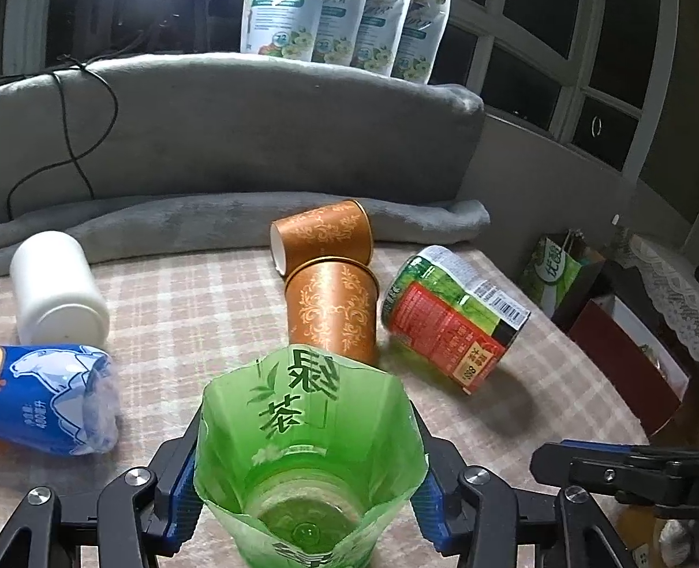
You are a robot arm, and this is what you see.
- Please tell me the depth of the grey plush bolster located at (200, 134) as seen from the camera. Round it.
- 32 centimetres
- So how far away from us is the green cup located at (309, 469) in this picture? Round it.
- 11 centimetres
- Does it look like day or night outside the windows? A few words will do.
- Night; the windows are dark.
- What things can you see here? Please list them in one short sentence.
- There are two patterned paper cups, a labelled can, a white bottle, a blue-labelled bottle, a green plastic container in a gripper, and some pouches on a grey cushioned ledge.
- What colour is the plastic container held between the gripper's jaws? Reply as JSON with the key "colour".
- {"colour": "green"}
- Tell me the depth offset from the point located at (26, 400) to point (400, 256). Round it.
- 31 centimetres
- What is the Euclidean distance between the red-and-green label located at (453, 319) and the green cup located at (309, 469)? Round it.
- 16 centimetres
